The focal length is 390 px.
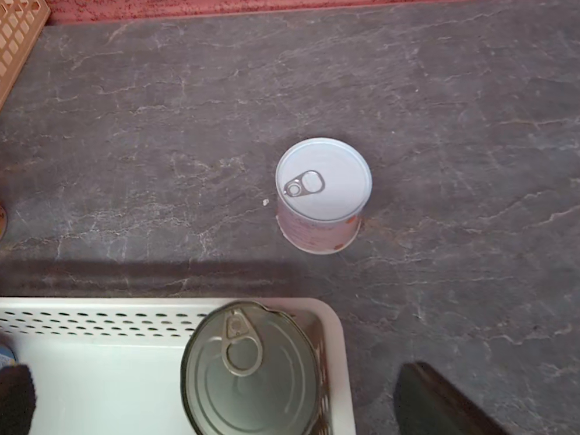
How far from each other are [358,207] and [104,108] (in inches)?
12.89

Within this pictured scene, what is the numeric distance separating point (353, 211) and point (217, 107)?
216mm

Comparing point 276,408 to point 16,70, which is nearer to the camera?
point 276,408

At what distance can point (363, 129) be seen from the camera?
43.2 centimetres

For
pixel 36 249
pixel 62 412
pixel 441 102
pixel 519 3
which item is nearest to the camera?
pixel 62 412

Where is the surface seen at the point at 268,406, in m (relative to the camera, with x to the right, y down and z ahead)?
(-0.014, 0.088, 0.214)

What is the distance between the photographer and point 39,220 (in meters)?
0.38

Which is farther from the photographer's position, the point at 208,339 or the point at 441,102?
the point at 441,102

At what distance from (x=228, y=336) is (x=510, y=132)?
1.142ft

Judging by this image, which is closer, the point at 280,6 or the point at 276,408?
the point at 276,408

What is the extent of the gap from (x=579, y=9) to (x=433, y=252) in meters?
0.35

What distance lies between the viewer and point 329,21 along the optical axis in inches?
20.06

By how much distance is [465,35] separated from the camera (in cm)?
49.2

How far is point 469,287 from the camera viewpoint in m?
0.36

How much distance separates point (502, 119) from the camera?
437 mm

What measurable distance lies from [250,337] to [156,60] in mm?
394

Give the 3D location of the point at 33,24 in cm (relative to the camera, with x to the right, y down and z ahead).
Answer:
(-38.1, -26.7, 49.5)

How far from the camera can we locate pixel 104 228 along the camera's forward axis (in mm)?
375

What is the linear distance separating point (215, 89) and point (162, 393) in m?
0.31

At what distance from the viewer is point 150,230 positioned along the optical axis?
1.233 ft

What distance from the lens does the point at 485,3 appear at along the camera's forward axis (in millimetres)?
517

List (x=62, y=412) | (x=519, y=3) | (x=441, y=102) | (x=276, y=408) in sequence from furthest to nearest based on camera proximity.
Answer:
(x=519, y=3), (x=441, y=102), (x=62, y=412), (x=276, y=408)

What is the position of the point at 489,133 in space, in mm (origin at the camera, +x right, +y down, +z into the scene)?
(189, -81, 429)
